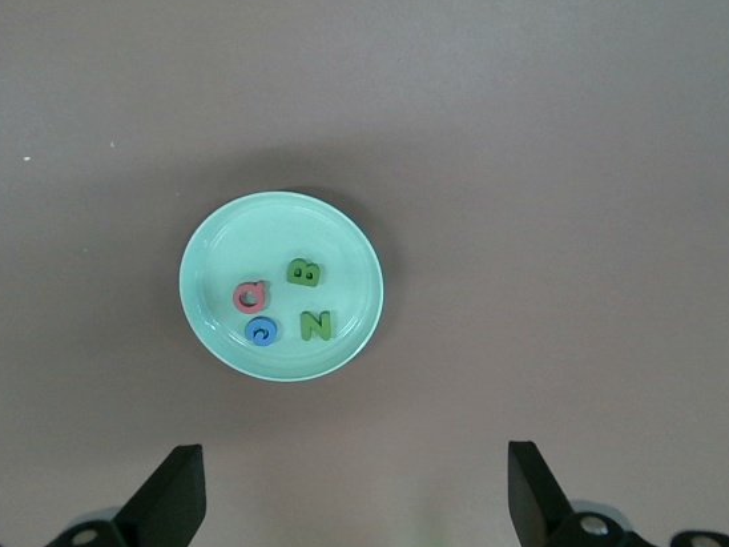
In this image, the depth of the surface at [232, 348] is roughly 53.9 cm.
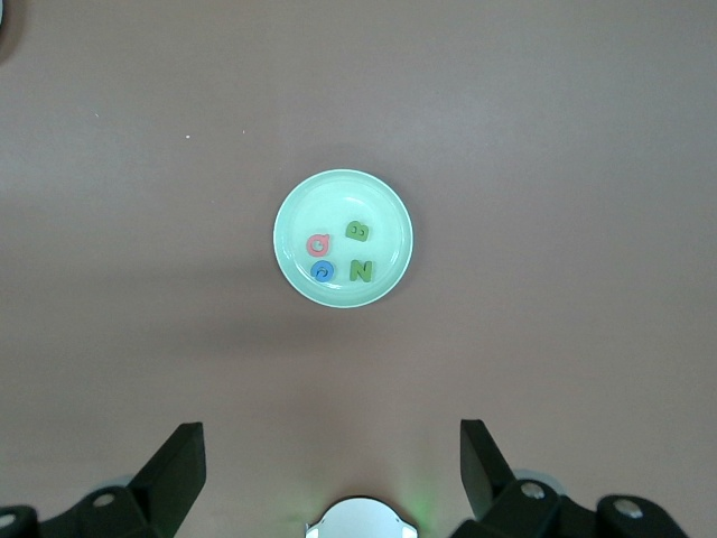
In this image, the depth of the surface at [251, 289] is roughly 65.9 cm.
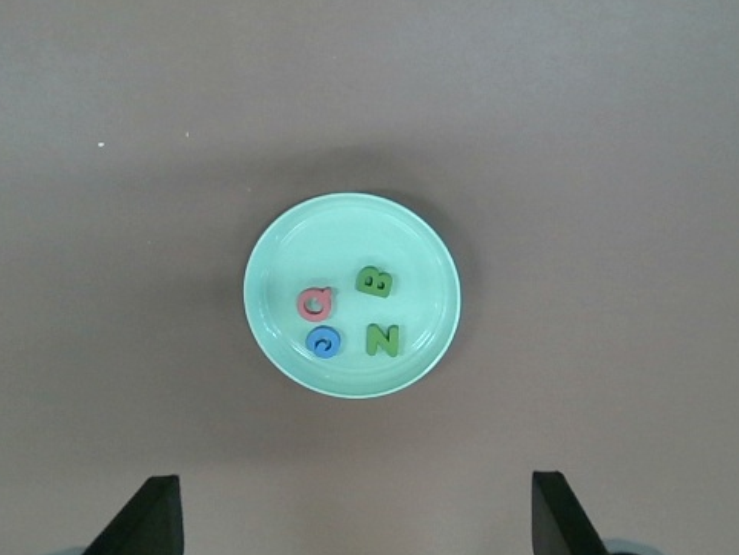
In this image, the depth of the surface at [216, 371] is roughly 60.4 cm.
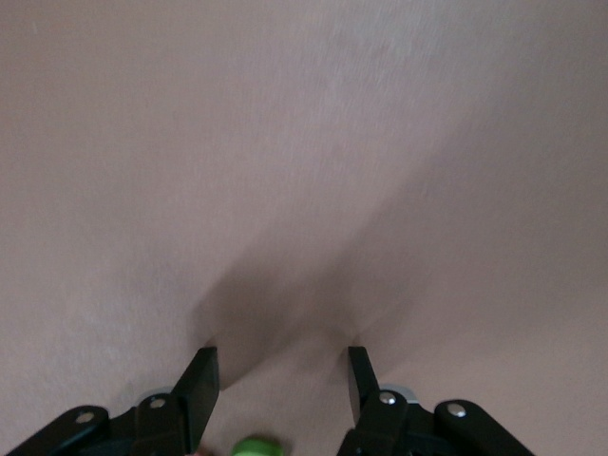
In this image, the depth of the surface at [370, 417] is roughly 10.2 cm.
